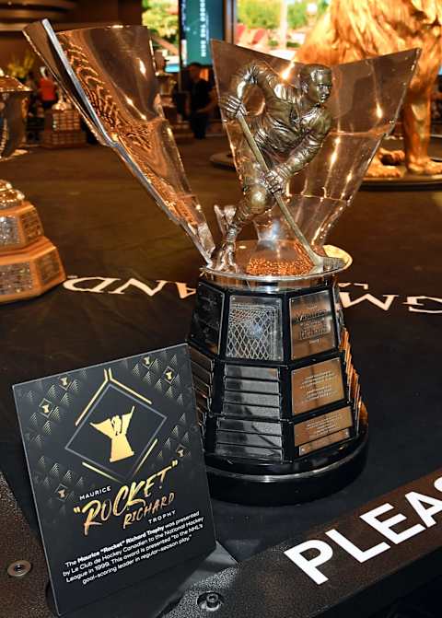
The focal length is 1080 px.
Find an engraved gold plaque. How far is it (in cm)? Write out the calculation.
Pixel: (311, 324)
Endpoints: (308, 355), (315, 292)
Span in the image = √((315 - 308)² + (355 - 292)²) = 63 px
Actual span ≈ 7.9 cm
Distance from the camera = focal length · actual span / span in the image = 1080 · 7.9 / 63 = 135.4 cm
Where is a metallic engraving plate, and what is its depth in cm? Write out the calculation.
Pixel: (207, 318)
Endpoints: (207, 286), (207, 348)
Span in the image = 348 - 286 = 62 px
Actual span ≈ 7.7 cm
Distance from the camera = focal length · actual span / span in the image = 1080 · 7.7 / 62 = 134.1 cm
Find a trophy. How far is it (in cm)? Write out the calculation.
Pixel: (272, 273)
Endpoints: (213, 44), (312, 497)
Span in the image = √((312 - 213)² + (497 - 44)²) = 464 px
Actual span ≈ 57.8 cm
Distance from the camera = focal length · actual span / span in the image = 1080 · 57.8 / 464 = 134.5 cm
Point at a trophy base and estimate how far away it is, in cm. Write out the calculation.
Pixel: (275, 387)
Endpoints: (246, 245), (292, 503)
Span in the image = √((292 - 246)² + (503 - 245)²) = 262 px
Actual span ≈ 32.5 cm
Distance from the camera = focal length · actual span / span in the image = 1080 · 32.5 / 262 = 134.0 cm
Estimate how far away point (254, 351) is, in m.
1.32
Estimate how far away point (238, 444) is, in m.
1.35
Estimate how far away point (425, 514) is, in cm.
116.1
